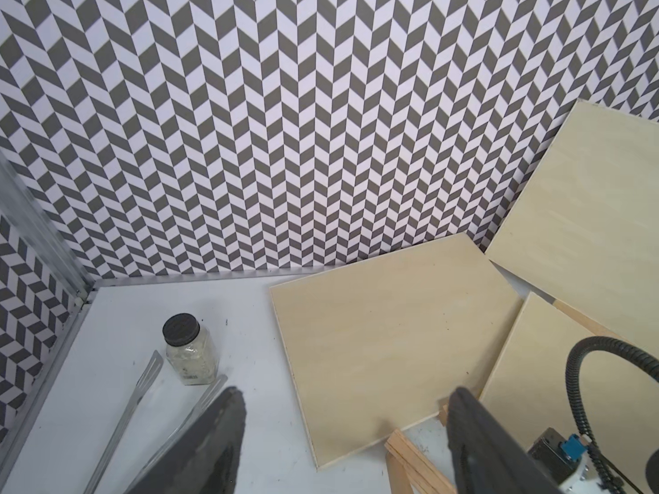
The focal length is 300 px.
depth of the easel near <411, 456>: 38 centimetres
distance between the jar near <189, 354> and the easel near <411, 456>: 32 centimetres
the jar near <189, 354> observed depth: 42 centimetres
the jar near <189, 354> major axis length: 11 centimetres
